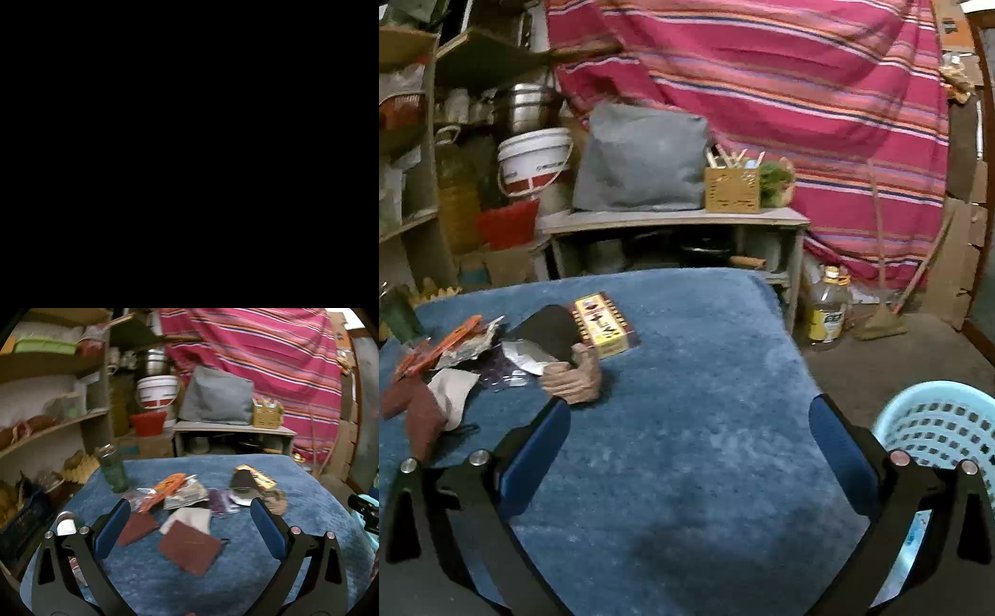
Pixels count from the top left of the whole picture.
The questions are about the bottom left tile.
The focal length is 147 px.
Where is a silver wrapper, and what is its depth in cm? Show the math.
Location: (187, 495)
Edges: (165, 497), (204, 486)
Size in pixels = sqrt((204 - 165)**2 + (497 - 486)**2) = 41 px
True size ~ 8.8 cm
Depth = focal length * true size / size in pixels = 147 * 8.8 / 41 = 31.6 cm
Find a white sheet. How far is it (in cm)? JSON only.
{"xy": [189, 517], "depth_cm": 24.0}
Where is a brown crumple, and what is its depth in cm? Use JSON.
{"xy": [276, 501], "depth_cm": 23.3}
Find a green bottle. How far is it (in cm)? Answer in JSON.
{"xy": [113, 471], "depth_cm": 29.0}
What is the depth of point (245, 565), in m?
0.161
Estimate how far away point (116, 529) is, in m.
0.079
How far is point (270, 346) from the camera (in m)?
0.784
